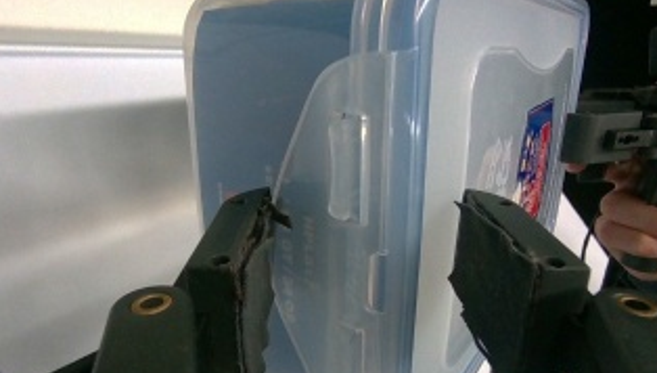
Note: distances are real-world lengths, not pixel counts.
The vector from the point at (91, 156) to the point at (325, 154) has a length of 123 millimetres.
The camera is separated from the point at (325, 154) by 98 millimetres.
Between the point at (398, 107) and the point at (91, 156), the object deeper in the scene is the point at (91, 156).
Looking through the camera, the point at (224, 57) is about 126 millimetres away.
